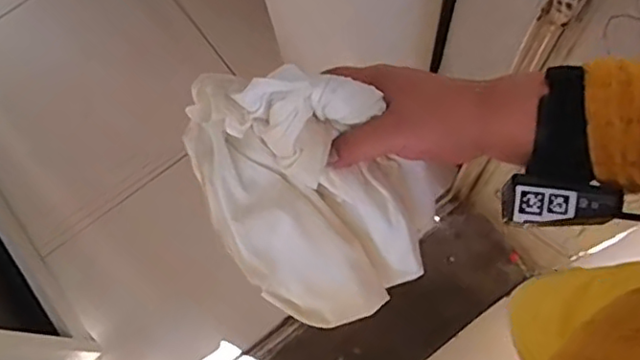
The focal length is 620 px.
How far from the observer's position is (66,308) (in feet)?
4.161

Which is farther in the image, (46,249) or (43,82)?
(43,82)

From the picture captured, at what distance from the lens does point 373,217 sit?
41.7 centimetres

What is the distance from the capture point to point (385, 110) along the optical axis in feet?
1.328

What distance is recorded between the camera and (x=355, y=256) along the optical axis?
0.439 m

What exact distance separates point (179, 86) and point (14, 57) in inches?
17.08

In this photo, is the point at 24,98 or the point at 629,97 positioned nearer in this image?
the point at 629,97

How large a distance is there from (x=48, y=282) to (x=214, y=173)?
1.008 meters

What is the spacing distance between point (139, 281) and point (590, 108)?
61.58 inches

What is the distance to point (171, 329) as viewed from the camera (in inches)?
51.27

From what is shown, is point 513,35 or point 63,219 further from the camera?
point 63,219

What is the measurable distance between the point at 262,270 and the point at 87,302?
98.5 cm

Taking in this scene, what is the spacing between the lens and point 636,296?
0.385m

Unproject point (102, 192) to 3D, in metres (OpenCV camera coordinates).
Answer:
(-0.637, 0.038, 1.803)

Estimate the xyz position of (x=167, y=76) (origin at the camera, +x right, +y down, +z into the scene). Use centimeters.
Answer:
(-42.5, -28.9, 171.7)

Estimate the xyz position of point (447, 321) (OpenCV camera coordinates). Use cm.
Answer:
(26.9, 29.7, 129.6)

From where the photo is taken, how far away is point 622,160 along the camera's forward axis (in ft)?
1.221

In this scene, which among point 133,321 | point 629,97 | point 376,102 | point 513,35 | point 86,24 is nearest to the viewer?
point 629,97

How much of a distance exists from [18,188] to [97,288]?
62.0cm

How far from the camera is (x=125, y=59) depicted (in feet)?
5.599

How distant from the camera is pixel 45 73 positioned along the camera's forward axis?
168.7cm

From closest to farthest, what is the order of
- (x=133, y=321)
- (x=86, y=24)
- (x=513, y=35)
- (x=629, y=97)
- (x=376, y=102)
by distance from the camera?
(x=629, y=97), (x=376, y=102), (x=513, y=35), (x=133, y=321), (x=86, y=24)

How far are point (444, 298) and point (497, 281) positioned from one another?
4.57 inches
